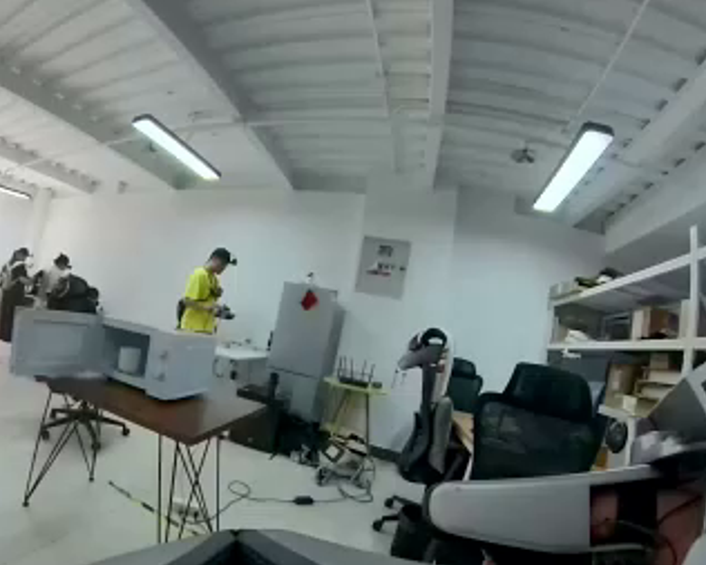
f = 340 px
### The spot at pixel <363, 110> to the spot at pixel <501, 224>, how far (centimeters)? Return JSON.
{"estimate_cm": 186}

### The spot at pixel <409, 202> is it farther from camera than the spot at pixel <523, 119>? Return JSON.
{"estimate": true}

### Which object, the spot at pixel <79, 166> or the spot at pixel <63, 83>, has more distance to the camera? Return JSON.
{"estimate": "spot at pixel <79, 166>"}

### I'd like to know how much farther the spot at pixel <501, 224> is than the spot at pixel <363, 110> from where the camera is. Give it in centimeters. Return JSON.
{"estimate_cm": 89}

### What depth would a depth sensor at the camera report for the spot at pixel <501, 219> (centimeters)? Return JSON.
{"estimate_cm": 373}

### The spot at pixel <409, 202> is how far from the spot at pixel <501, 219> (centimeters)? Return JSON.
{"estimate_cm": 99}

